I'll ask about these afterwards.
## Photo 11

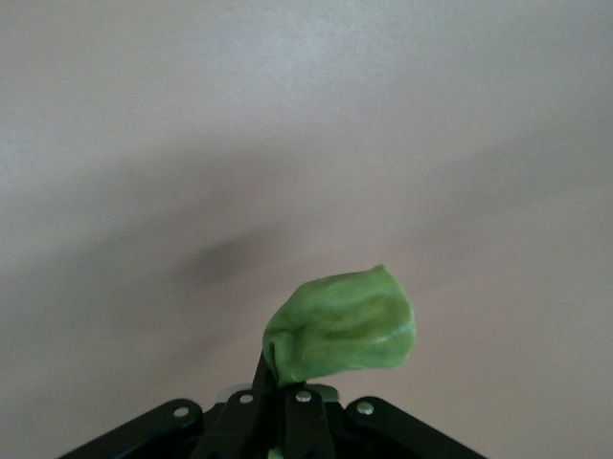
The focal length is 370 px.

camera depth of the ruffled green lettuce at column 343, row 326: 0.13 metres
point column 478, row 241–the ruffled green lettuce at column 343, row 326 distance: 0.25 metres
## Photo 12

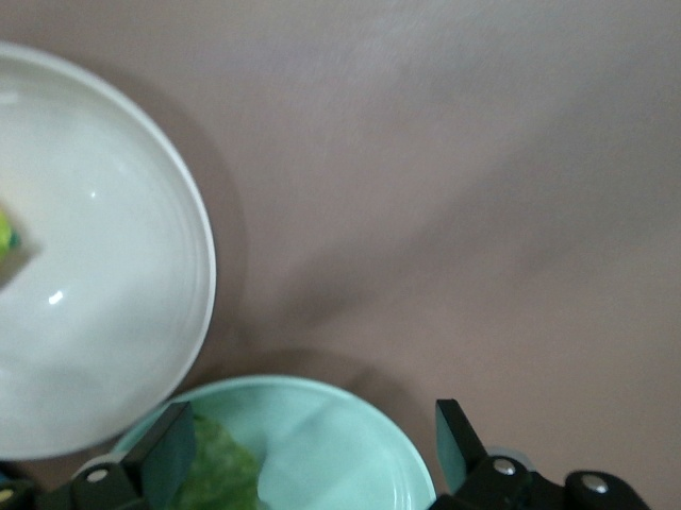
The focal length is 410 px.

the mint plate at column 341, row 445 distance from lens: 0.26 metres
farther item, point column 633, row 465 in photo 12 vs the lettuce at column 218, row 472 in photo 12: point column 633, row 465 in photo 12
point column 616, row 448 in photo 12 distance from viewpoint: 0.28 metres
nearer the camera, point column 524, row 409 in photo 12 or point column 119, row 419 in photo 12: point column 119, row 419 in photo 12
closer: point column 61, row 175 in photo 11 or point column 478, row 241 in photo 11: point column 61, row 175 in photo 11
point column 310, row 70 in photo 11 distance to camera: 0.26 metres
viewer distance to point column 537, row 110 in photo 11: 0.30 metres
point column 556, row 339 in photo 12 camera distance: 0.26 metres
